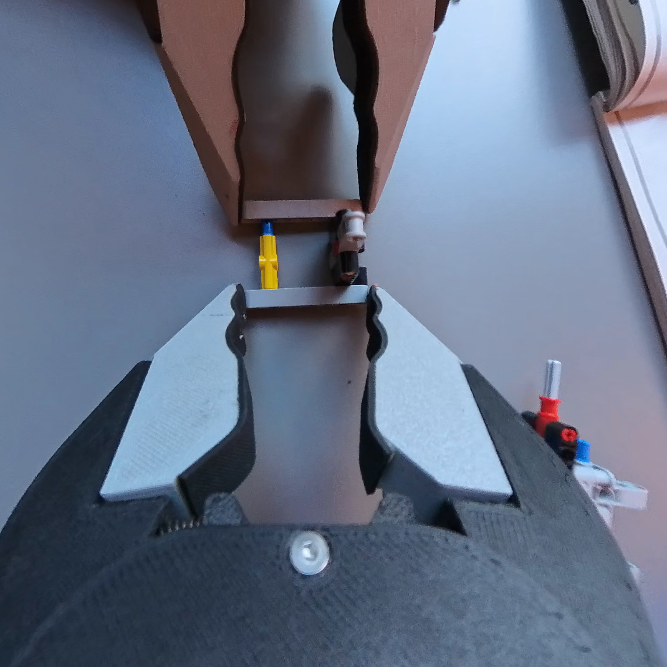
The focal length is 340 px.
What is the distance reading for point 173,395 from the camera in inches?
3.11

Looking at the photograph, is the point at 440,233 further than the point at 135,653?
Yes

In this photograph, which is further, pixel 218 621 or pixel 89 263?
pixel 89 263

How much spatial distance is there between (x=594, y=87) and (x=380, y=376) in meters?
0.199

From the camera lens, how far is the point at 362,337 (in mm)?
158

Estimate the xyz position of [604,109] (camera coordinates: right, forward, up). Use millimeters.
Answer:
(130, 170, 109)

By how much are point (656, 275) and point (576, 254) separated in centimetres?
3.7

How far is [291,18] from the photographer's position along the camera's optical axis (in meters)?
0.156

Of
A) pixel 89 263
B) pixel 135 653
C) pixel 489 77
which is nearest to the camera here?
pixel 135 653

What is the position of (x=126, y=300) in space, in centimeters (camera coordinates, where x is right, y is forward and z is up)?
(-9.4, 14.3, 1.5)

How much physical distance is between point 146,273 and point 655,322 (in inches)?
9.59

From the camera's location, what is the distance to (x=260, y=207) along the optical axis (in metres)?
0.144

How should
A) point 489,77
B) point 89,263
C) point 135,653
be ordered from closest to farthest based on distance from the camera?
1. point 135,653
2. point 89,263
3. point 489,77

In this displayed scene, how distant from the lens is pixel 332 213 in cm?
15.0

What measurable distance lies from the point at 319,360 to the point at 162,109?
0.138 metres

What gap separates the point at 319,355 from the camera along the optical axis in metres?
0.155

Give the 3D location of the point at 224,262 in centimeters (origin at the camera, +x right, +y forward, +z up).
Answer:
(-5.1, 15.0, 3.3)

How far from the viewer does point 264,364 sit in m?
0.151

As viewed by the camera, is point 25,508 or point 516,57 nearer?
point 25,508

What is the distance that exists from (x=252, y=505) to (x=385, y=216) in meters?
0.145

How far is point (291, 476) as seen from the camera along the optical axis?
152 millimetres

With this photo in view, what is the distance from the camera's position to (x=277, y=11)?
15.5cm

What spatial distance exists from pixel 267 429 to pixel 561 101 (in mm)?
214
